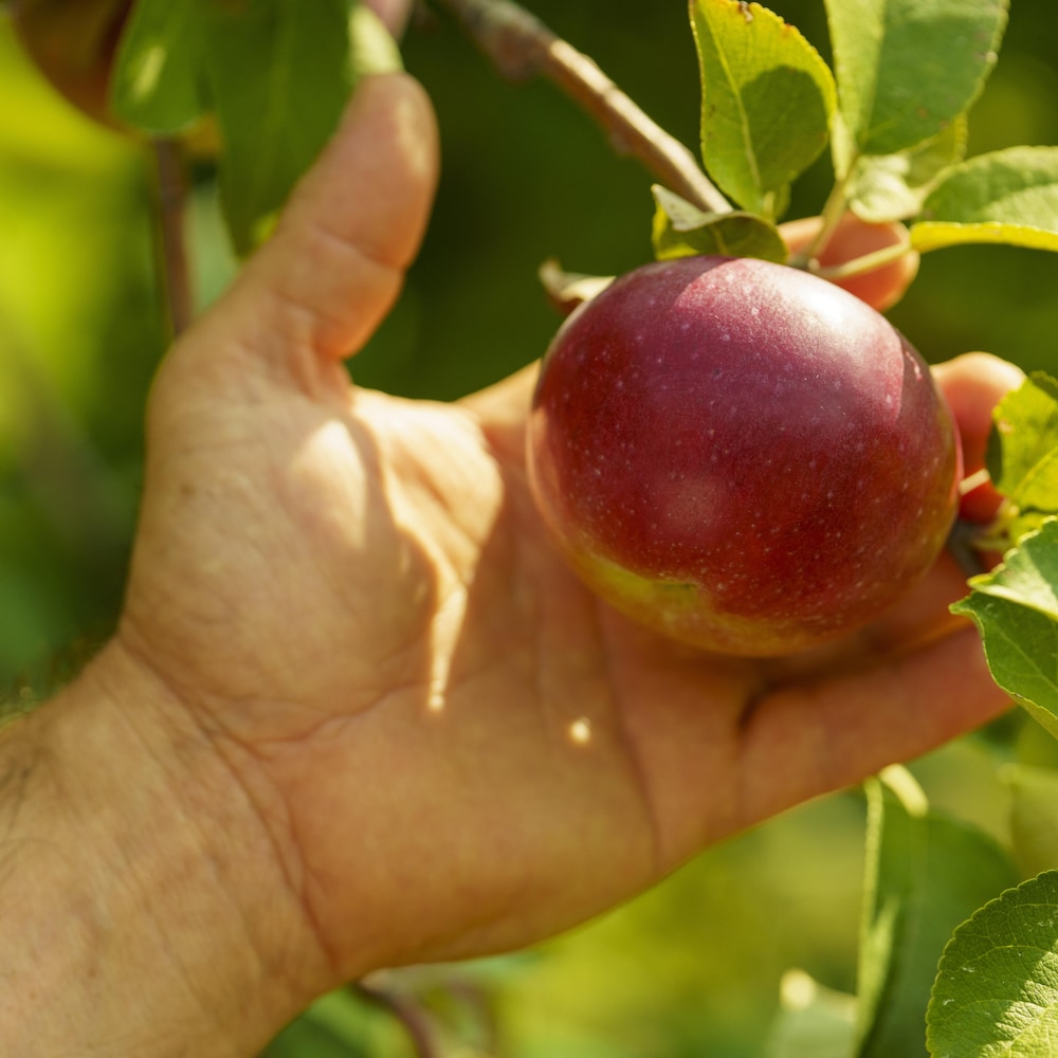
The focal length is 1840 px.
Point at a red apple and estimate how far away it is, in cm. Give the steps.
Pixel: (741, 454)
Edge pixels: (541, 371), (944, 540)
Span in the image = sqrt((944 - 541)**2 + (540 - 371)**2) = 437 px
Actual span ~ 7.5 cm
Depth = focal length * actual span / span in the image = 1840 * 7.5 / 437 = 31.6 cm
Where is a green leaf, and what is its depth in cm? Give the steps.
Pixel: (711, 232)
Edge pixels: (654, 220), (786, 248)
Span in the image = sqrt((786 - 654)**2 + (248 - 220)**2) = 135 px
Actual span ~ 2.4 cm
Depth = focal length * actual span / span in the image = 1840 * 2.4 / 135 = 32.7 cm
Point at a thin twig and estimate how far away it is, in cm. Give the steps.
Pixel: (172, 231)
Edge pixels: (166, 138), (179, 332)
Span in the image = sqrt((179 - 166)**2 + (332 - 138)**2) = 194 px
Actual span ~ 4.4 cm
Depth = focal length * actual span / span in the image = 1840 * 4.4 / 194 = 41.7 cm
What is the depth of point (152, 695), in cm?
37.0
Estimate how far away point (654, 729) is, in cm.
39.0
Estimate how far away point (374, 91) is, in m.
0.376
